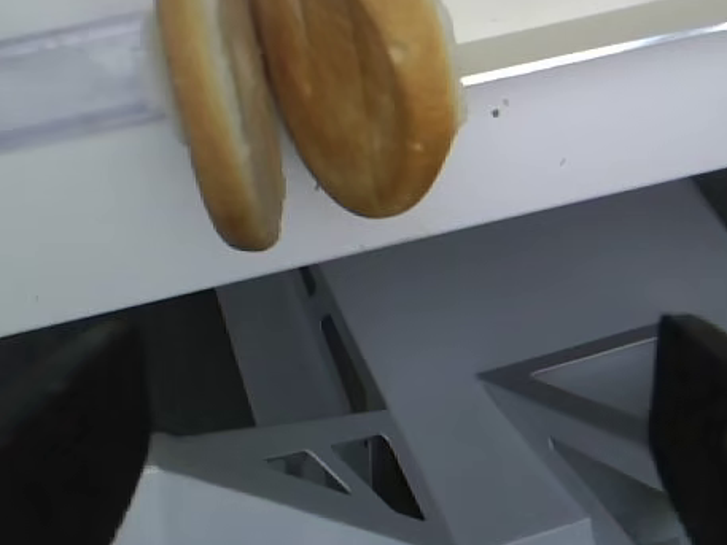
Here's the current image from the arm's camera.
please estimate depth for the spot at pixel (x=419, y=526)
17.0 in
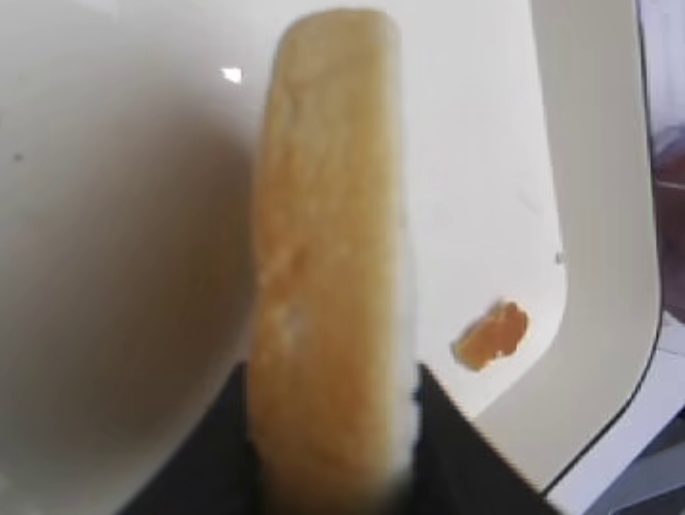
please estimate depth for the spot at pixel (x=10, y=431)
6.3 in
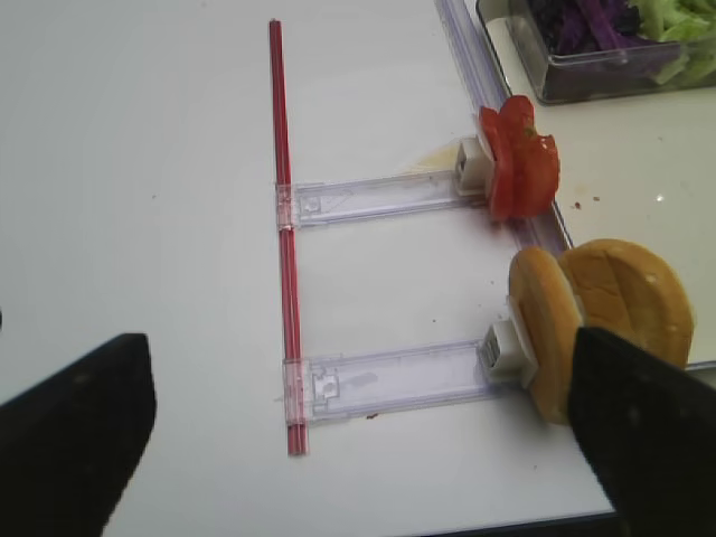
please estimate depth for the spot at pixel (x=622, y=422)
3.9 in
